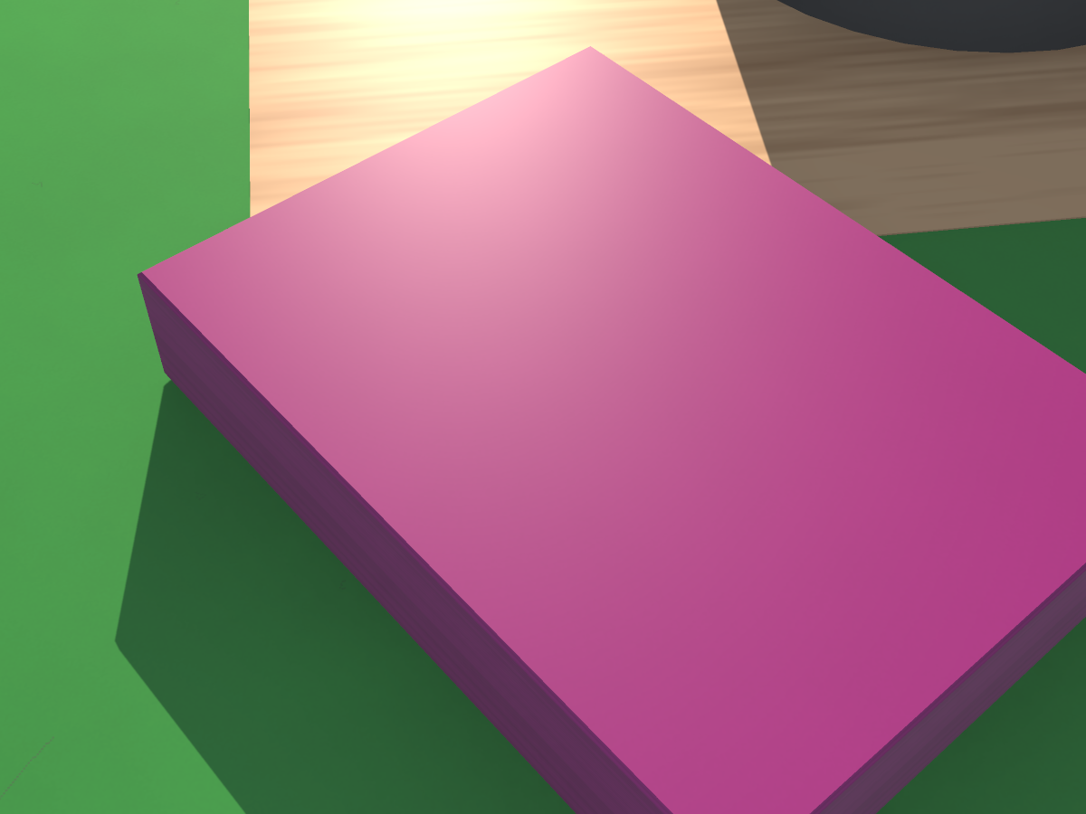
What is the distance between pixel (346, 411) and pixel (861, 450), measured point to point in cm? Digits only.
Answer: 9.4
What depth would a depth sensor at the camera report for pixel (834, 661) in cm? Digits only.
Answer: 22.6
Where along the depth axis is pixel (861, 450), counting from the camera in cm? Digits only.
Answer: 25.5
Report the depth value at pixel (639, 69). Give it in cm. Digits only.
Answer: 38.4
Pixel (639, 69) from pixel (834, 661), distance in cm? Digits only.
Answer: 20.8
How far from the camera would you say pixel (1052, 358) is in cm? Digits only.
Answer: 27.1
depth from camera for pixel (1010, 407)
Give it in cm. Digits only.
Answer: 26.3
